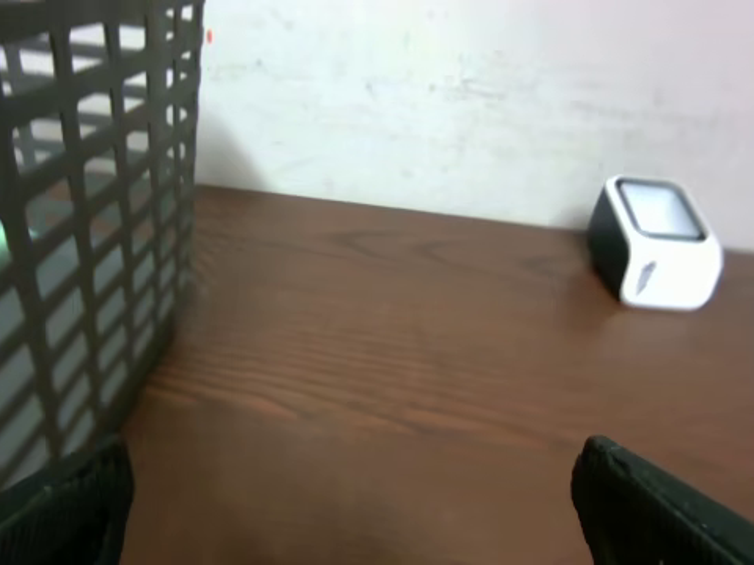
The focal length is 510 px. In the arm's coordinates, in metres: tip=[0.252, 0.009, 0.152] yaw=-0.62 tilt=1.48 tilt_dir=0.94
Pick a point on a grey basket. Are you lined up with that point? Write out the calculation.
Grey basket: at (21, 101)
Going straight down, the gripper lands: below the picture
Offset right in the picture: about -0.098 m
Offset up in the picture: about 0.085 m
Picture right, in the arm's axes = (cos(yaw), sin(yaw)) = (cos(-0.62), sin(-0.62)) = (0.814, -0.581)
Picture up, in the arm's axes = (-sin(yaw), cos(yaw)) = (0.581, 0.814)
Move = offset right * picture right + offset up * picture up = -0.098 * (0.814, -0.581) + 0.085 * (0.581, 0.814) = (-0.030, 0.126) m
New position = tip + move = (0.252, 0.009) + (-0.030, 0.126) = (0.222, 0.135) m
Length of the move = sqrt((-0.030)^2 + 0.126^2) = 0.130 m
Lined up (within 0.02 m)? 0.130 >= 0.02, so no
